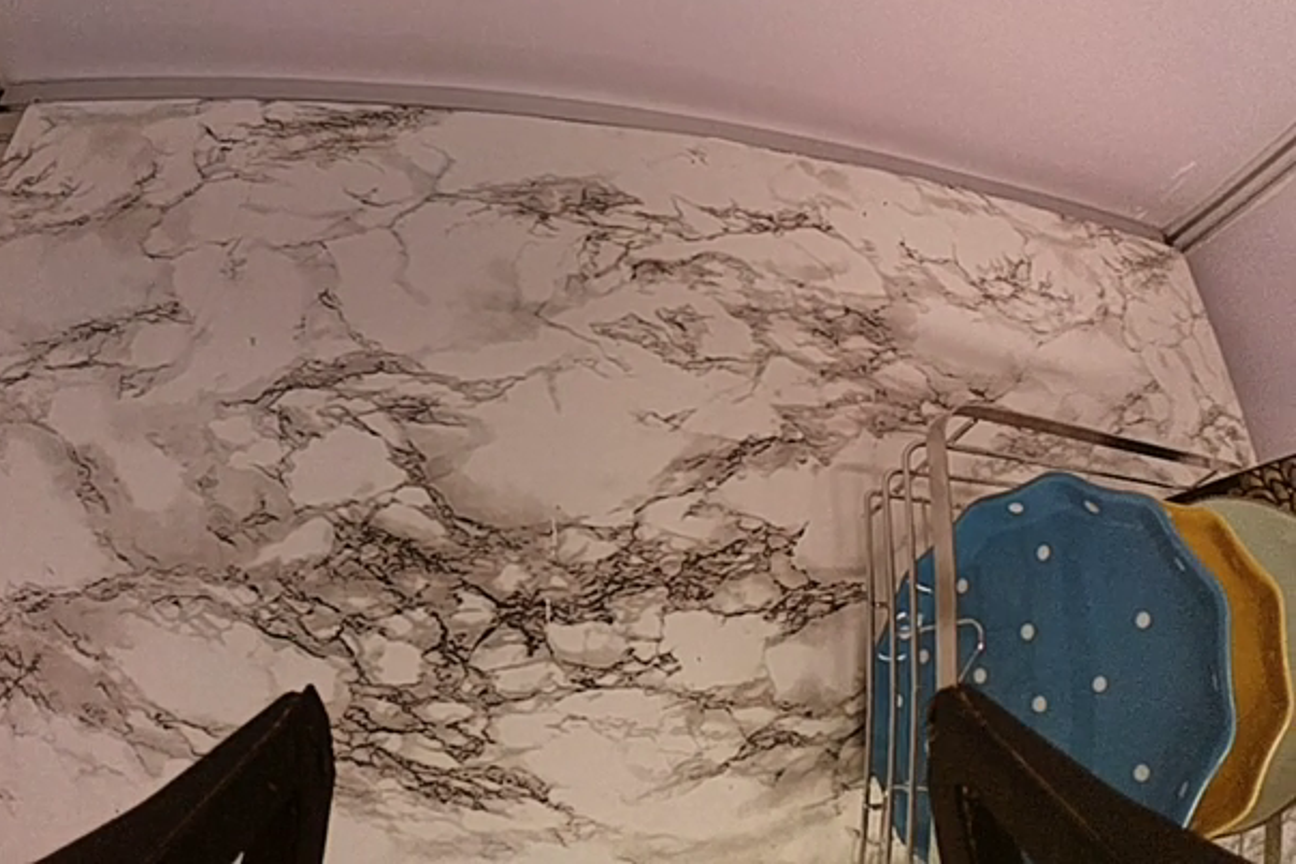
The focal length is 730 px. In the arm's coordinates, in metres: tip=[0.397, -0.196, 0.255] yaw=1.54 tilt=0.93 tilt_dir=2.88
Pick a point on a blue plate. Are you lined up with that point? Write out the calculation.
Blue plate: at (1092, 622)
Going straight down, the gripper lands at: (478, 718)
Gap right in the image: about 0.240 m
Gap up in the image: about 0.020 m
Image right, in the arm's axes = (cos(yaw), sin(yaw)) = (cos(1.54), sin(1.54)) = (0.031, 1.000)
Image up, in the arm's axes = (-sin(yaw), cos(yaw)) = (-1.000, 0.031)
Move = gap right * image right + gap up * image up = 0.240 * (0.031, 1.000) + 0.020 * (-1.000, 0.031) = (-0.013, 0.241) m
Goal = tip + move = (0.397, -0.196) + (-0.013, 0.241) = (0.384, 0.045) m
Distance to move = sqrt((-0.013)^2 + 0.241^2) = 0.241 m
Lined up (within 0.02 m)? 0.241 >= 0.02, so no
